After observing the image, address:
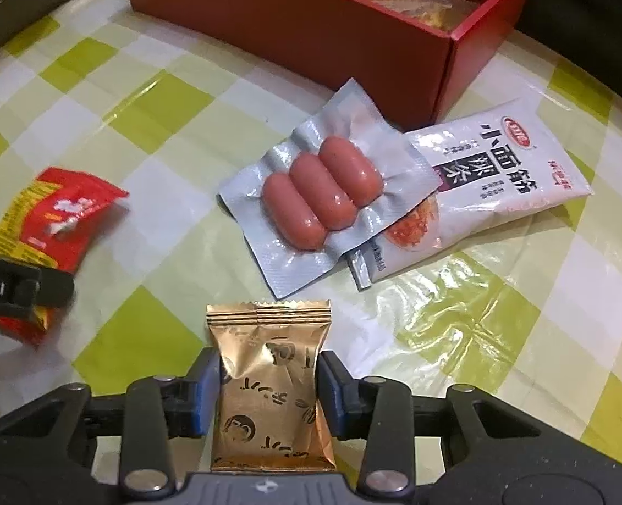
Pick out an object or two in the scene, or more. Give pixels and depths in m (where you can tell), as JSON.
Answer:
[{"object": "white noodle-strip packet", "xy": [499, 157], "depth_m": 0.192}, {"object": "sausage pack", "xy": [317, 196], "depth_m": 0.186}, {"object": "red box", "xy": [290, 26], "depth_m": 0.217}, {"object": "dark ledge", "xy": [620, 20]}, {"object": "small gold packet", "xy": [270, 394], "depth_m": 0.136}]

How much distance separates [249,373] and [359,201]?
90 millimetres

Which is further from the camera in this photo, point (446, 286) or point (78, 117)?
point (78, 117)

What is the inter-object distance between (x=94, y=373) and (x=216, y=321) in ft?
0.261

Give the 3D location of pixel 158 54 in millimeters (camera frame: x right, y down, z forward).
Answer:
(-109, -148, 263)

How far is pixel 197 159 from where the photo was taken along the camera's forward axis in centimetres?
22.0

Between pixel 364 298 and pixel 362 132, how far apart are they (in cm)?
7.7

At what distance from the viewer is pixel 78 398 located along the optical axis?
7.7cm

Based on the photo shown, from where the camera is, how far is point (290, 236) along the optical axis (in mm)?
189

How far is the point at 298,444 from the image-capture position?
129mm

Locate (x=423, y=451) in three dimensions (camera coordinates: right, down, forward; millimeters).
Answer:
(49, 83, 154)

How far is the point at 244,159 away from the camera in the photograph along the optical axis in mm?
219

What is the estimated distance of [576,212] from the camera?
205mm

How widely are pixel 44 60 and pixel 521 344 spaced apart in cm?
40.2

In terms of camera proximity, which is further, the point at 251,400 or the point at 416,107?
the point at 416,107

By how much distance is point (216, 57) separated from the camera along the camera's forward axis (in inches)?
10.17

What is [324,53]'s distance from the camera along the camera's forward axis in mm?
219

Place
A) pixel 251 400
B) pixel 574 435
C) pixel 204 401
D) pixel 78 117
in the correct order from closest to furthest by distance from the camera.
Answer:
1. pixel 204 401
2. pixel 251 400
3. pixel 574 435
4. pixel 78 117
